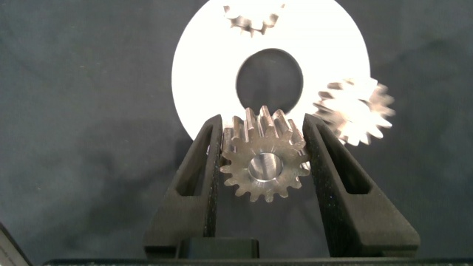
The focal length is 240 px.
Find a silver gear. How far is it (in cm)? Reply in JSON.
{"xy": [263, 145], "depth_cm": 10.3}
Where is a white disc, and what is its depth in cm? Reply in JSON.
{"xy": [314, 32], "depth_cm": 17.4}
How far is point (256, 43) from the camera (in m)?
0.174
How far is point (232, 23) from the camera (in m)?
0.170
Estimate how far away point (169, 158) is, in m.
0.194
